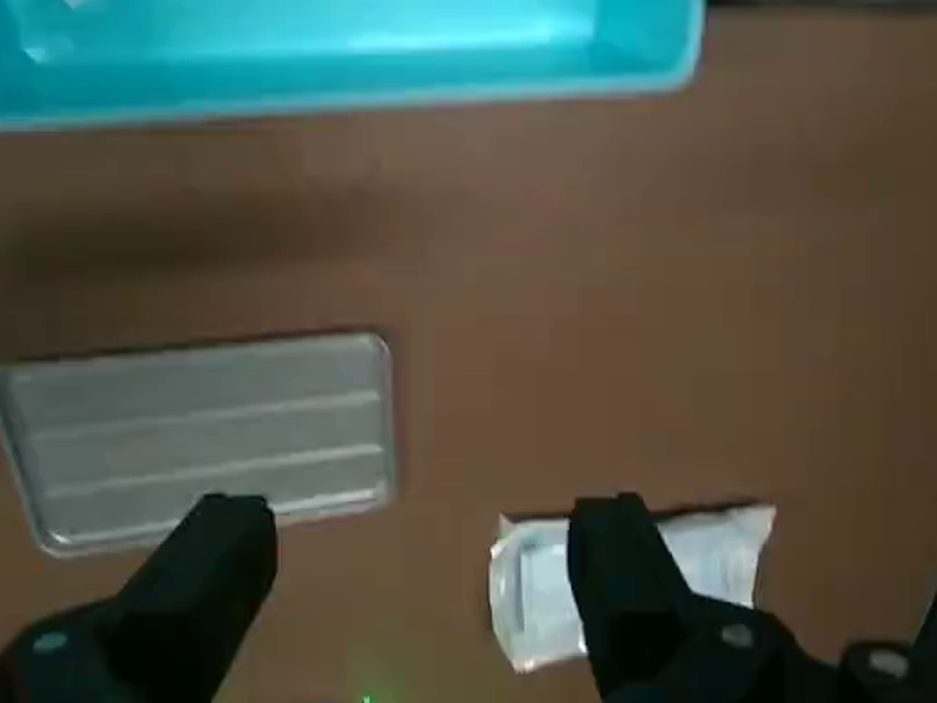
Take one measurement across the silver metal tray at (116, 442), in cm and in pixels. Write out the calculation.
Actual size ~ 23.3 cm
Opposite edges: (12, 462), (392, 427)
Apparent size = sqrt((392 - 12)**2 + (462 - 427)**2) = 382 px
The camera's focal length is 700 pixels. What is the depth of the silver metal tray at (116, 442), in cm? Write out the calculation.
Depth = focal length * actual size / apparent size = 700 * 23.3 / 382 = 42.7 cm
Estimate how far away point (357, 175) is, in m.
0.40
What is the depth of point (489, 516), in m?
0.53
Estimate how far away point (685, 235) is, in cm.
46.6
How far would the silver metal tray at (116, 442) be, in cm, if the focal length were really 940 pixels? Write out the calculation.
Depth = focal length * actual size / apparent size = 940 * 23.3 / 382 = 57.3 cm
